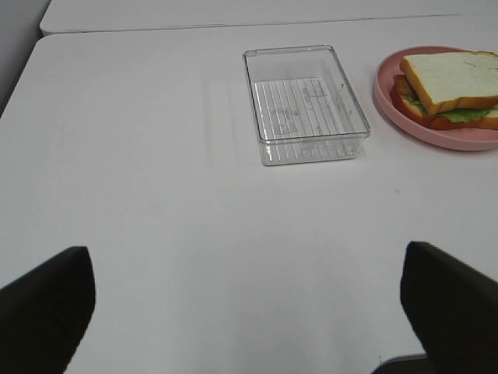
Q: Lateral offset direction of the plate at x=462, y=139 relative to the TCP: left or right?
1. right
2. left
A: 1
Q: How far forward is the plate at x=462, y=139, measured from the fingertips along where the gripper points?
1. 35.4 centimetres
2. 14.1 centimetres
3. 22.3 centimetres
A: 1
